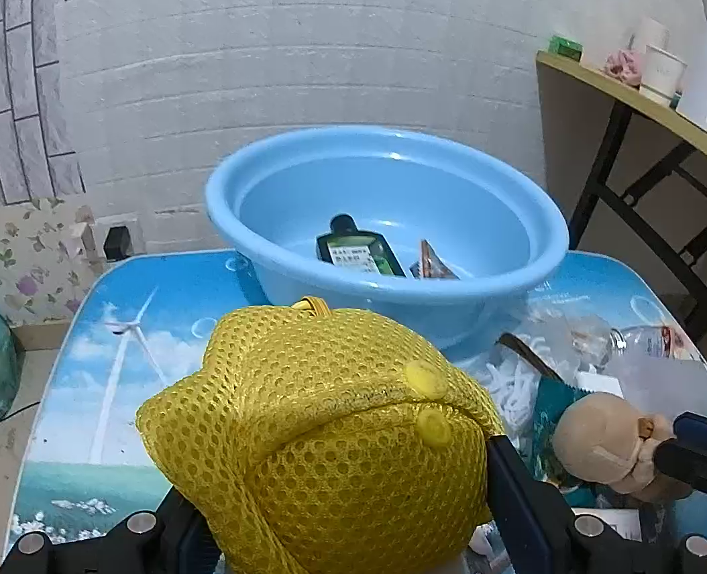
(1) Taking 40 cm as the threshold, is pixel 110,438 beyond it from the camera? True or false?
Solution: false
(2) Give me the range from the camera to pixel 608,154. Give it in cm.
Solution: 69.5 cm
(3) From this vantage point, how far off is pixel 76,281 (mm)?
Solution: 823 mm
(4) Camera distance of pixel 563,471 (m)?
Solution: 0.191 m
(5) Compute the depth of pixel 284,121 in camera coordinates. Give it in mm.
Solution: 707 mm
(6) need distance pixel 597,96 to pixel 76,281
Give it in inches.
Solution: 49.7 in
